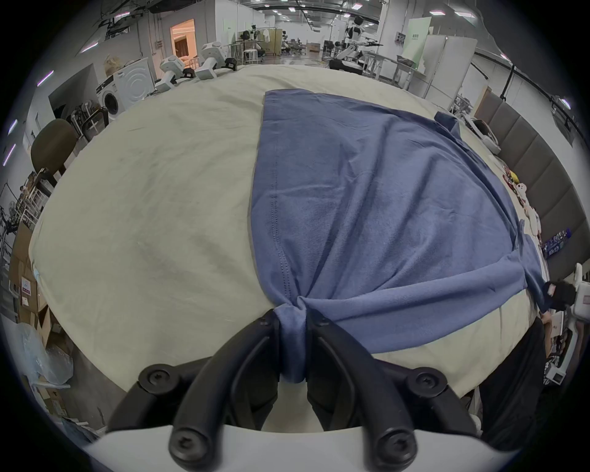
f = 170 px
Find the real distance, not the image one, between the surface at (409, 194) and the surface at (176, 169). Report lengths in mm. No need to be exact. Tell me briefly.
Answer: The distance separating the surface at (409, 194) and the surface at (176, 169) is roughly 271 mm.
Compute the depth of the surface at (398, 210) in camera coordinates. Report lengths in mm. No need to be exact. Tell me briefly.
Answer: Looking through the camera, the surface at (398, 210) is about 160 mm away.
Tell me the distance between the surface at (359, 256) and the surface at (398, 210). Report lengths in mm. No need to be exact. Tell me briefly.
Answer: As the crow flies, the surface at (359, 256) to the surface at (398, 210) is 70 mm.
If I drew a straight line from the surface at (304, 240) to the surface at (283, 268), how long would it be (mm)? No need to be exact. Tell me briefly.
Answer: Taking depth into account, the surface at (304, 240) and the surface at (283, 268) are 29 mm apart.
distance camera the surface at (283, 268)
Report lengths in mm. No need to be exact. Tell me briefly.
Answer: In this image, the depth of the surface at (283, 268) is roughly 126 mm.
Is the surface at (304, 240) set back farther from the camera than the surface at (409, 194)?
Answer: No
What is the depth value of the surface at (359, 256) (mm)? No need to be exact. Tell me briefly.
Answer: The surface at (359, 256) has a depth from the camera of 143 mm.
